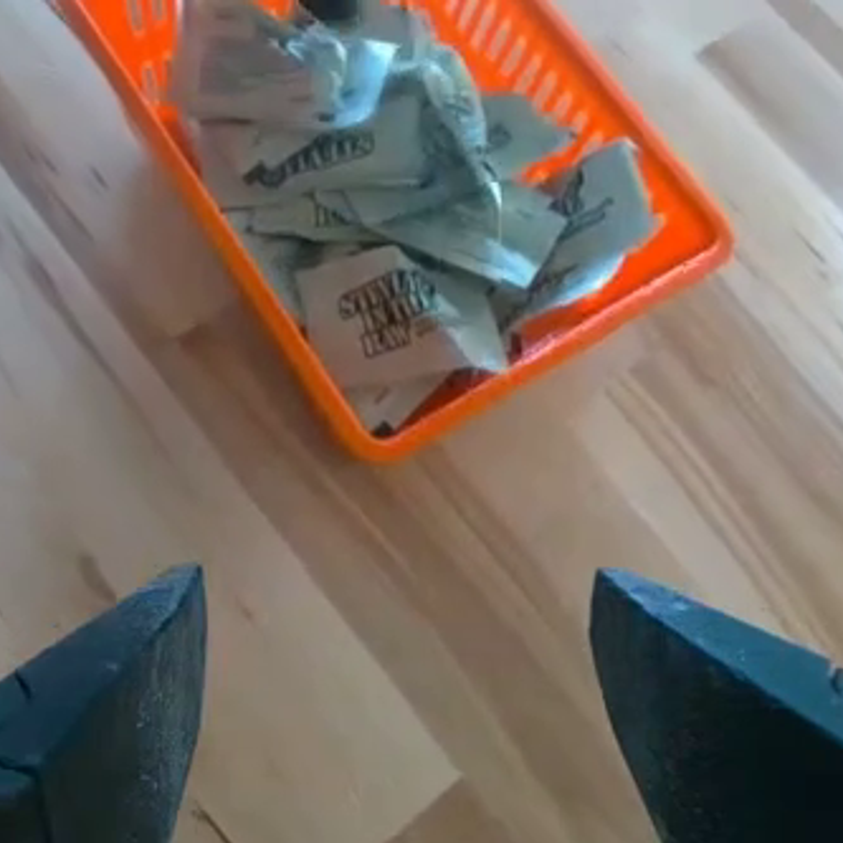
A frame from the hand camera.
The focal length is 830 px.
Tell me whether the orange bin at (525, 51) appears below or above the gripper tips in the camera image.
above
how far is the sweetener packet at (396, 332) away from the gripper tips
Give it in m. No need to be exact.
0.12 meters
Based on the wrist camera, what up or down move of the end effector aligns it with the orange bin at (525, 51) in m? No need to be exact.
up: 0.08 meters
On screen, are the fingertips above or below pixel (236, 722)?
above
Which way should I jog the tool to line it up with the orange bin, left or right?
right
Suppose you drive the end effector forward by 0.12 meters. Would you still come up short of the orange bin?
yes
